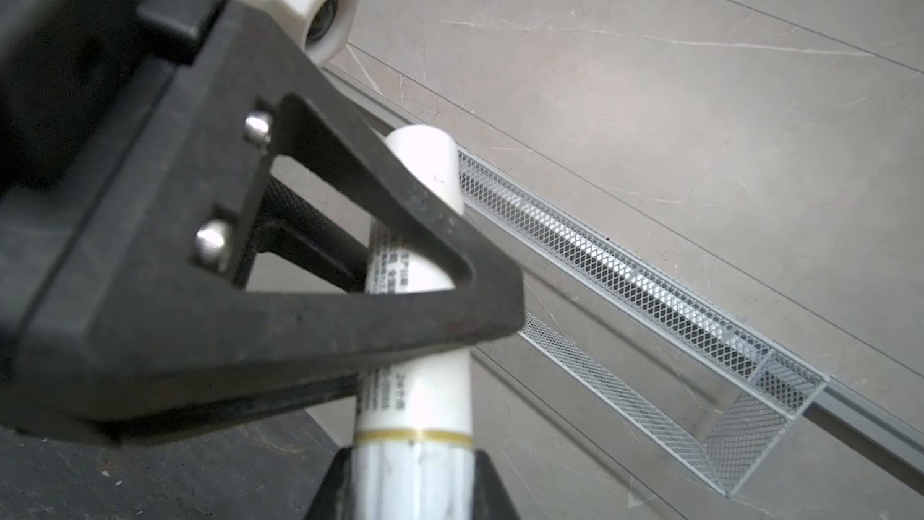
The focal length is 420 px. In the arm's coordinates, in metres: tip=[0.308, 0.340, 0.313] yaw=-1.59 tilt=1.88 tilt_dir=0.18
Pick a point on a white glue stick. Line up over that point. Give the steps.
White glue stick: at (411, 453)
Going straight down, the gripper lands at: (411, 468)
Offset right in the image ~ -0.008 m
Offset up in the image ~ -0.015 m (as if seen from straight overhead; perspective puts the point's pixel above the landing spot)
Image right, in the arm's axes = (cos(yaw), sin(yaw)) = (cos(-1.59), sin(-1.59)) = (-0.019, -1.000)
Image up, in the arm's axes = (-sin(yaw), cos(yaw)) = (1.000, -0.019)
Move = offset right * image right + offset up * image up = -0.008 * (-0.019, -1.000) + (-0.015) * (1.000, -0.019) = (-0.015, 0.008) m
Target = tip + move = (0.308, 0.340) + (-0.015, 0.008) = (0.293, 0.348) m
Distance to move = sqrt((-0.015)**2 + 0.008**2) = 0.017 m
Already lined up (within 0.02 m)? 0.017 < 0.02, so yes
